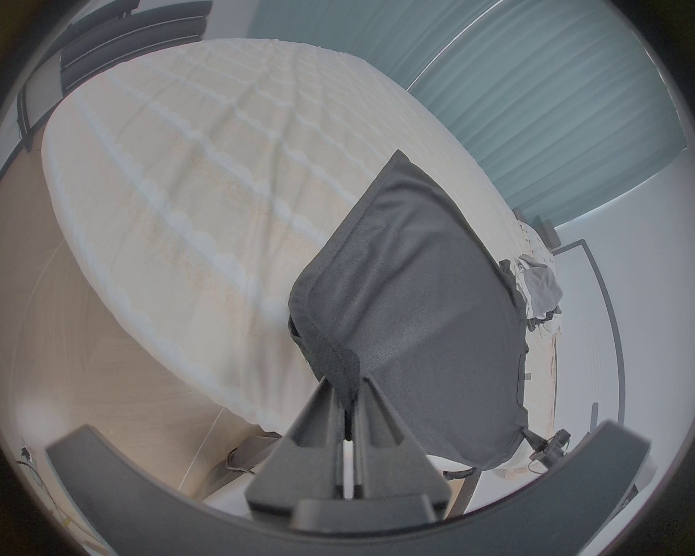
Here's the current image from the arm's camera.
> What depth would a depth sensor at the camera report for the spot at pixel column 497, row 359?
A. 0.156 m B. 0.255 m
B
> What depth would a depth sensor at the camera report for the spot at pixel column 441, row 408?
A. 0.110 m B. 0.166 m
B
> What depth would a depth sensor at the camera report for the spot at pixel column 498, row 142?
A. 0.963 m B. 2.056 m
A
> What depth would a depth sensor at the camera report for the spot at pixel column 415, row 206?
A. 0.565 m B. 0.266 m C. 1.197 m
B
